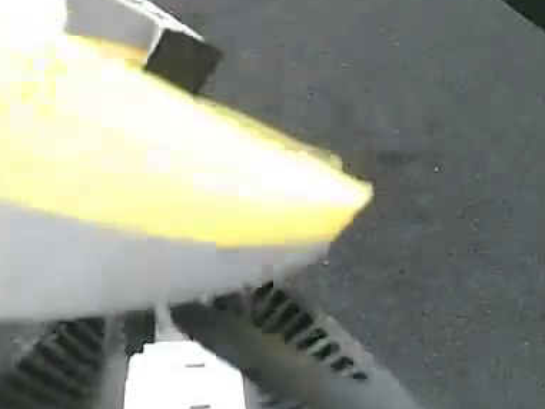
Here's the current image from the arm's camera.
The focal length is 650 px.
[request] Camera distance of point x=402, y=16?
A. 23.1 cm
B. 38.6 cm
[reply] B. 38.6 cm
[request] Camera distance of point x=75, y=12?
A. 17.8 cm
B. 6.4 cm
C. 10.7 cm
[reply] C. 10.7 cm
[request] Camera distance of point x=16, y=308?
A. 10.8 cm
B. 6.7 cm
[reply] B. 6.7 cm
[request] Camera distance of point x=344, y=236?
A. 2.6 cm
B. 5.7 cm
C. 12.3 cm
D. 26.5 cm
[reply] D. 26.5 cm
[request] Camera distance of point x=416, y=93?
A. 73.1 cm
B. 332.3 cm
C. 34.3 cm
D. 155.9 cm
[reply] C. 34.3 cm
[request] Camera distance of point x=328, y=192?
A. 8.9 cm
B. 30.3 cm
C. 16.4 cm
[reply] A. 8.9 cm
